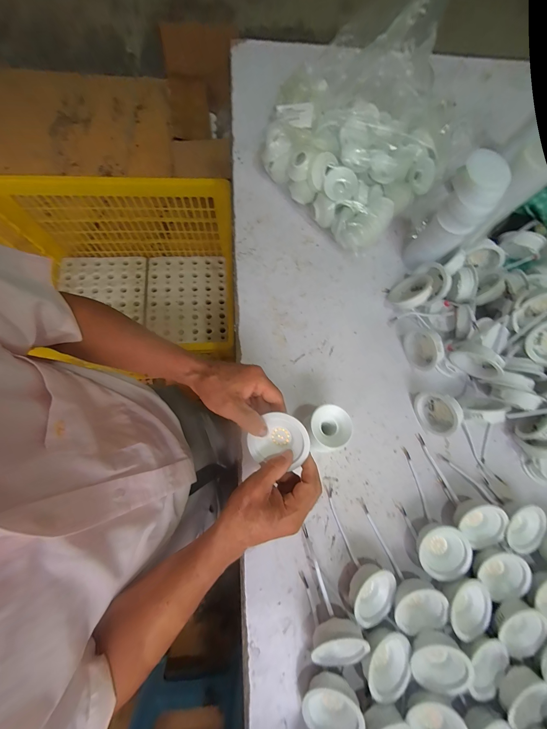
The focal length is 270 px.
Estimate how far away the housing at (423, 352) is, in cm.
43.9
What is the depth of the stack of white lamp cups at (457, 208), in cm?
43.5
